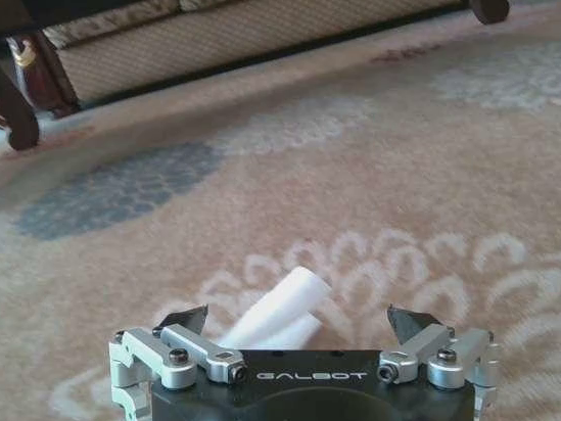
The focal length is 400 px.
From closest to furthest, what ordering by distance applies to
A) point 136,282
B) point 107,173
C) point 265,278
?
point 265,278 < point 136,282 < point 107,173

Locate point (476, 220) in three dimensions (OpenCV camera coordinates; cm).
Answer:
(18.0, 0.9, 36.7)

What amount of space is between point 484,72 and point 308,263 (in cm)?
65.0

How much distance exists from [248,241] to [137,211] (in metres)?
0.235

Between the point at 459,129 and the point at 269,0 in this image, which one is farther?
the point at 269,0

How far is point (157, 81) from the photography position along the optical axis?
5.495ft

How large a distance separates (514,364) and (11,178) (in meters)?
1.083

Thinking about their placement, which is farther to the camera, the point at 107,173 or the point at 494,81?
the point at 107,173

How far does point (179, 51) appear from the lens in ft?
5.284

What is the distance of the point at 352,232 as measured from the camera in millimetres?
400

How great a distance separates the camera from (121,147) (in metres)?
0.957

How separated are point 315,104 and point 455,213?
551mm

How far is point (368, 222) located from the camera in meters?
0.410

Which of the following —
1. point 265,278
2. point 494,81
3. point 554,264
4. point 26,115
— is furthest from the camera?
point 26,115

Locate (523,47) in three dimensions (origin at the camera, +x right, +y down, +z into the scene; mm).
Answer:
(538, -361, 891)

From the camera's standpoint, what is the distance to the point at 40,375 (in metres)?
0.320

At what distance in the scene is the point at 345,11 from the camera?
1.594m

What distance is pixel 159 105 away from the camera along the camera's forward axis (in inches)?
53.42

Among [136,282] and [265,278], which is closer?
[265,278]

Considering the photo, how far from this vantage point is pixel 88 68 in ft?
5.271

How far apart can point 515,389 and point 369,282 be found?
130 mm

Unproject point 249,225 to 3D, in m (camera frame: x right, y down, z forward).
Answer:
(-0.036, 0.017, 0.464)

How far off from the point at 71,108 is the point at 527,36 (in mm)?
1649
